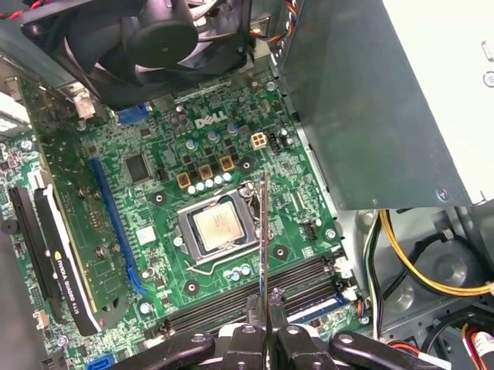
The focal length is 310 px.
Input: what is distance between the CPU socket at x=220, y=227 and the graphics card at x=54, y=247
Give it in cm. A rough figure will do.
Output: about 11 cm
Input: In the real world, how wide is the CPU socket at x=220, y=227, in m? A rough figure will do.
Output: about 0.06 m
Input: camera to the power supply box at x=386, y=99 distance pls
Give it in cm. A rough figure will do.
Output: about 14 cm
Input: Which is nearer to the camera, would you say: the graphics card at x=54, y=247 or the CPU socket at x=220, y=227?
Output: the graphics card
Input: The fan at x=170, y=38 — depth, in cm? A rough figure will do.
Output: about 15 cm
